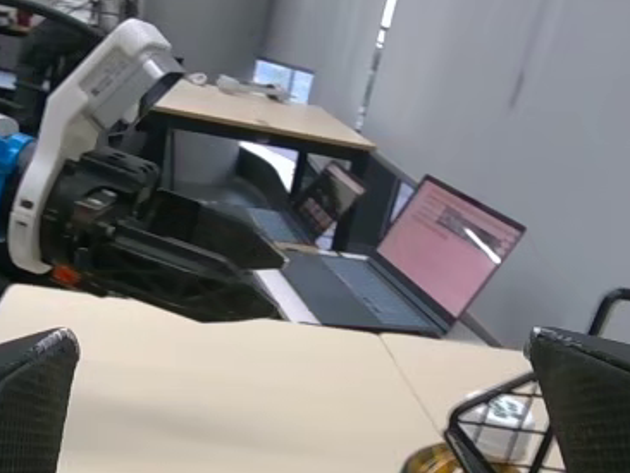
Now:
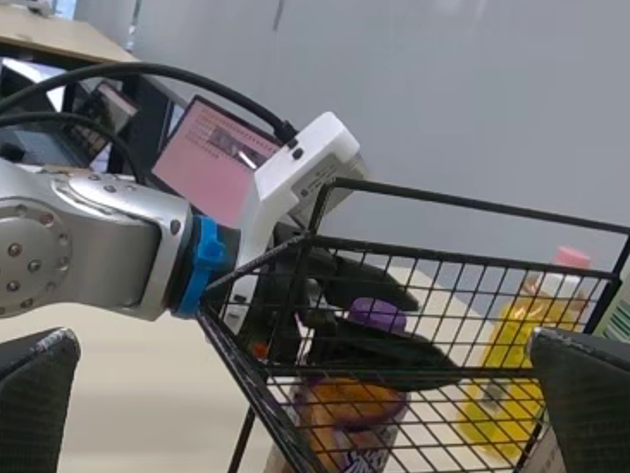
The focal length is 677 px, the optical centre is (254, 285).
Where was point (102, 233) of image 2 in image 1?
moved
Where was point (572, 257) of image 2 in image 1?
out of view
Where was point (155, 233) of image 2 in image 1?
moved
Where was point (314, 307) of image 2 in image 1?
hidden
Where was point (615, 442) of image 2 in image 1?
on the gripper
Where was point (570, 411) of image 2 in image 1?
on the gripper
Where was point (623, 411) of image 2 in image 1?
on the gripper
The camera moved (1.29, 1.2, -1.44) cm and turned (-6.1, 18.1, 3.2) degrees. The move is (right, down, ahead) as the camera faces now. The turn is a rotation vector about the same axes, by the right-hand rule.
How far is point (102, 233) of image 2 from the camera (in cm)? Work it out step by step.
Match in image 1: it moved, so can't triangulate
Estimated depth ≈ 27.8 cm
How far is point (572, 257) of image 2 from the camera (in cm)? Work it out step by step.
Match in image 1: out of view, so can't triangulate
Estimated depth ≈ 56.3 cm
